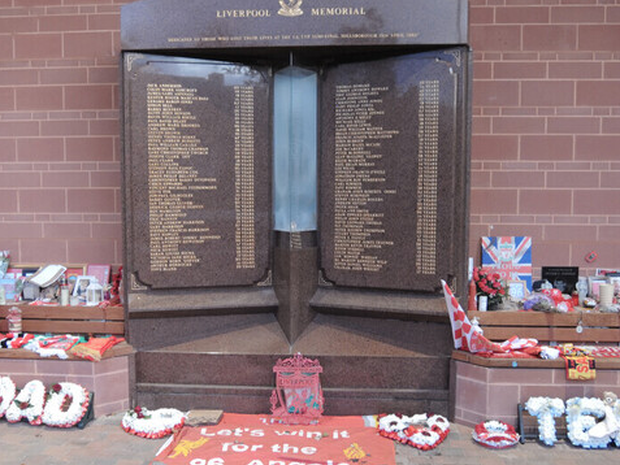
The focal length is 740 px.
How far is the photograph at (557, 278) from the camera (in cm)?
609.8
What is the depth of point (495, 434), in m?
4.919
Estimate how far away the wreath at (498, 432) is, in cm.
496.4
